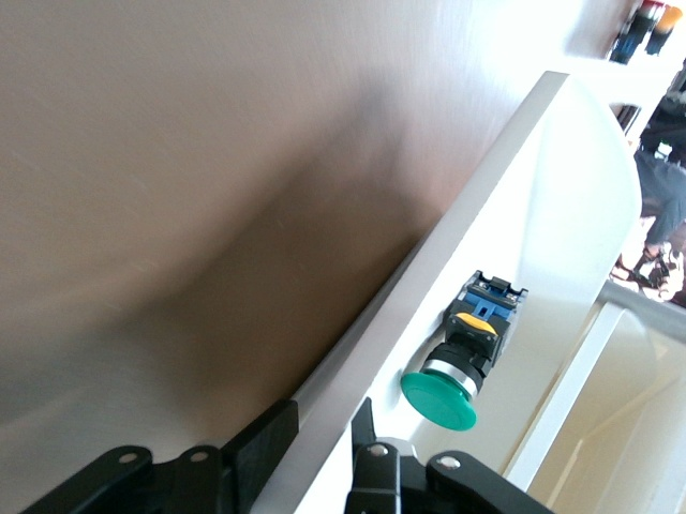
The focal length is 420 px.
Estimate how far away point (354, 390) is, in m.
0.131
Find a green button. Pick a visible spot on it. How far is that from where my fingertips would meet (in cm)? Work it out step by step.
Where the fingertips would meet: pixel (320, 418), depth: about 16.4 cm
Green button: pixel (436, 396), depth: about 18.8 cm
Forward = object depth - fingertip depth = 18.8 - 16.4 = 2.4 cm
Right of the fingertips: about 5.1 cm
Down from the fingertips: about -0.1 cm
Total distance = sqrt(forward^2 + right^2 + down^2) = sqrt(2.4^2 + 5.1^2 + (-0.1)^2) = 5.6 cm
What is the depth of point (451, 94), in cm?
27.5
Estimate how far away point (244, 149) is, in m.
0.172
